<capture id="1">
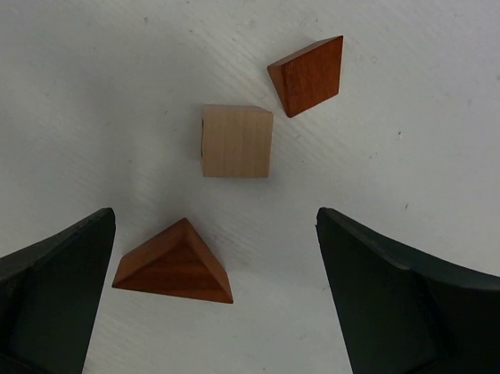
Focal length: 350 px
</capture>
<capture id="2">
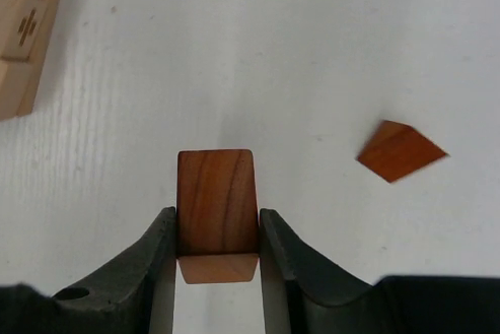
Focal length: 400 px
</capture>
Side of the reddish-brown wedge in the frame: right.
